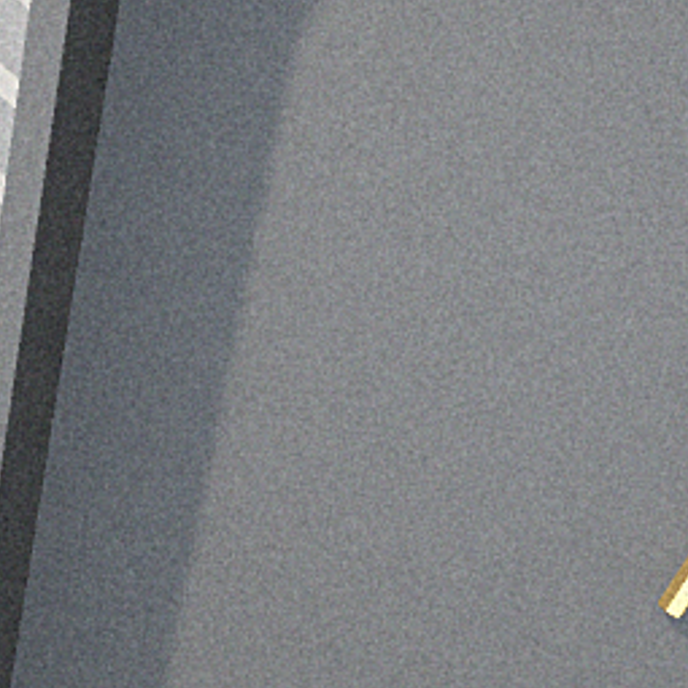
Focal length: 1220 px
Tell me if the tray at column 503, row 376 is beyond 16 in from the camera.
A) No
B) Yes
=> A
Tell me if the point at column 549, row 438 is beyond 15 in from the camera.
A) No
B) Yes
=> A
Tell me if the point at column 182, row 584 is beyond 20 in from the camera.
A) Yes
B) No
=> B
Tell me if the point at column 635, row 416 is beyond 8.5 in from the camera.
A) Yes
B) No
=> B
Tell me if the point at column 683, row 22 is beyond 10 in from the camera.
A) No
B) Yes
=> A
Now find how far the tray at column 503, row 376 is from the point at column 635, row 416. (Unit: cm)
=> 1.9 cm
